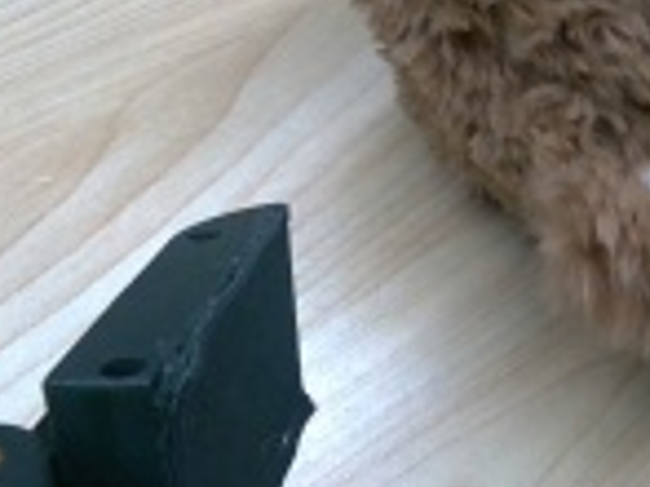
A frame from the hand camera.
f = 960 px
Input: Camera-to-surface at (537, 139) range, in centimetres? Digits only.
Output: 17.7
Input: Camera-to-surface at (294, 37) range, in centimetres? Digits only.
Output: 26.4
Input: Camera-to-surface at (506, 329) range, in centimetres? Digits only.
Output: 19.9
